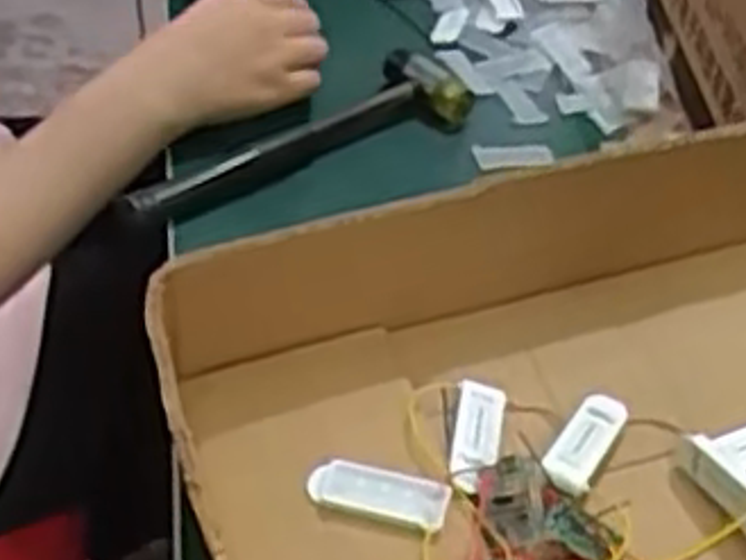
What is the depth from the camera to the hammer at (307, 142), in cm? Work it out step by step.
Edges: (126, 200), (466, 87)
True size across the view ≈ 20.6 cm
Size in the image = sqrt((466 - 126)^2 + (200 - 87)^2) = 358 px
Focal length ≈ 1330 px
Distance from the camera = focal length * true size / size in the image = 1330 * 20.6 / 358 = 76.5 cm
